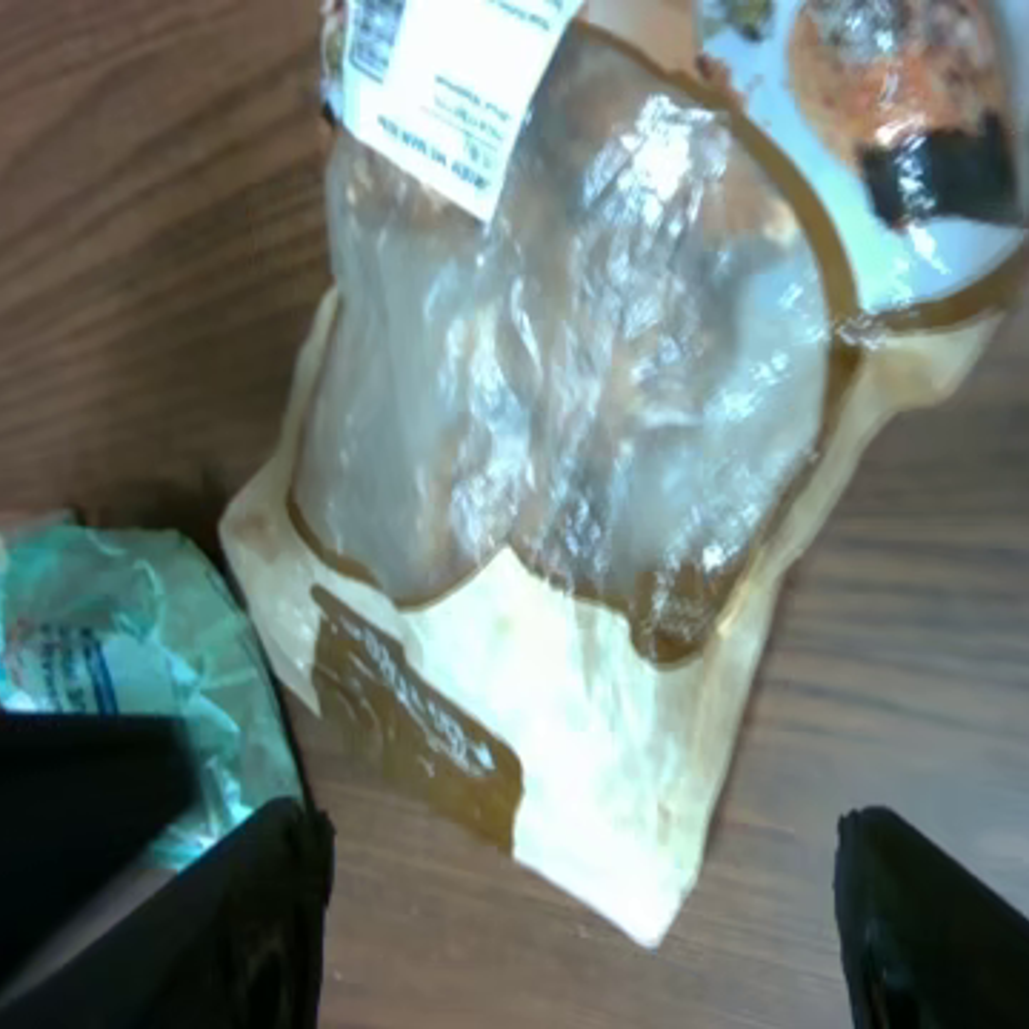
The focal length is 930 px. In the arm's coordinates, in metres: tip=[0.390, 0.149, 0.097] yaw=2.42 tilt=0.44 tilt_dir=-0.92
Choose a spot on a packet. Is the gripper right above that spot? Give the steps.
Packet: at (544, 330)
Spot straight below the gripper: (823, 535)
Gap right in the image ≈ -0.049 m
Gap up in the image ≈ 0.039 m
Image right, in the arm's axes = (cos(yaw), sin(yaw)) = (cos(2.42), sin(2.42)) = (-0.751, 0.661)
Image up, in the arm's axes = (-sin(yaw), cos(yaw)) = (-0.661, -0.751)
Move = gap right × image right + gap up × image up = -0.049 × (-0.751, 0.661) + 0.039 × (-0.661, -0.751) = (0.011, -0.062) m
Goal = tip + move = (0.390, 0.149) + (0.011, -0.062) = (0.401, 0.087) m
Length of the move = √(0.011² + (-0.062)²) = 0.063 m
Lined up (within 0.02 m)? 0.063 ≥ 0.02, so no
